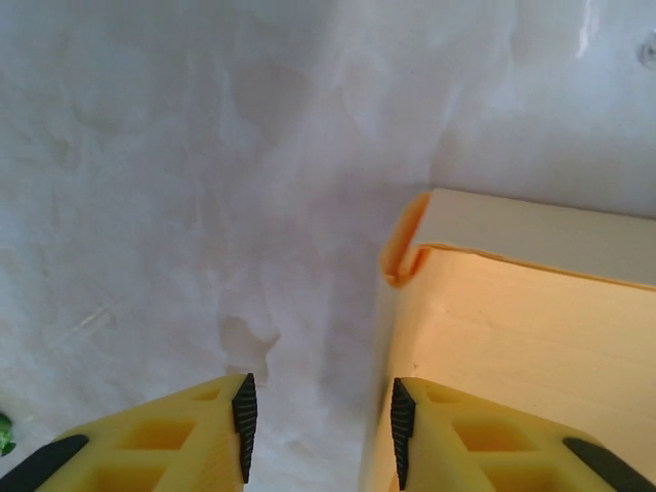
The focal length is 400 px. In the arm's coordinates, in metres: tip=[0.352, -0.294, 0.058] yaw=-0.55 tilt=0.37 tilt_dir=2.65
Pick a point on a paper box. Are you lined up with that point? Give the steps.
Paper box: pixel (511, 338)
Where the gripper would land: (374, 294)
Gap right in the picture ~ 0.043 m
Gap up in the picture ~ -0.004 m
Picture right, in the arm's axes = (cos(yaw), sin(yaw)) = (cos(-0.55), sin(-0.55)) = (0.853, -0.523)
Picture up, in the arm's axes = (-sin(yaw), cos(yaw)) = (0.523, 0.853)
Move = gap right * picture right + gap up * picture up = 0.043 * (0.853, -0.523) + (-0.004) * (0.523, 0.853) = (0.035, -0.026) m
Target = tip + move = (0.352, -0.294) + (0.035, -0.026) = (0.387, -0.320) m
Distance to move = sqrt(0.035**2 + (-0.026)**2) = 0.044 m
Lined up (within 0.02 m)? 0.044 >= 0.02, so no
